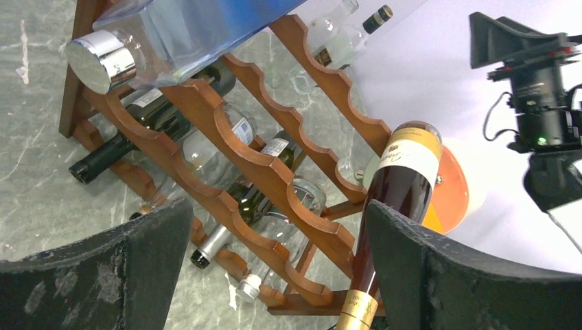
Hooking the black cap located at (199, 260) and towing it rightward across the picture would take it which way, toward the centre or away from the centre?
a) away from the centre
b) toward the centre
=> b) toward the centre
A scan reads the image's pixels row by row starting from the top. Which does it reach first, the pale silver cap located at (101, 62) or the black cap located at (199, 260)?
a) the pale silver cap
b) the black cap
=> a) the pale silver cap
Sorting by position in the frame with the lowest in the image listed first, which of the black cap located at (199, 260) or the pale silver cap located at (101, 62) comes first?
a) the pale silver cap
b) the black cap
=> b) the black cap
